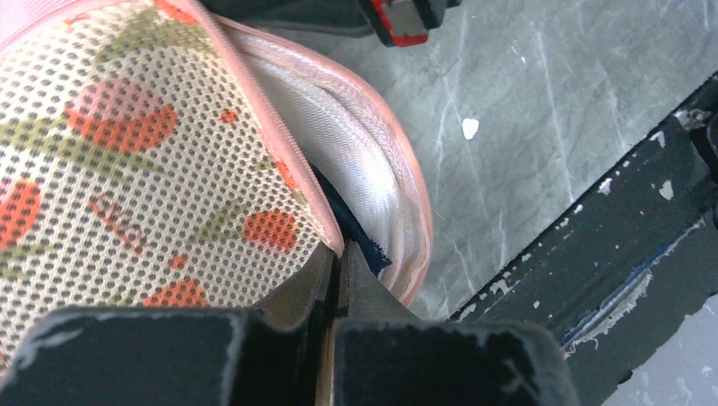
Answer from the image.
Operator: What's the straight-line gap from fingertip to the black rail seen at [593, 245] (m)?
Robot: 0.152 m
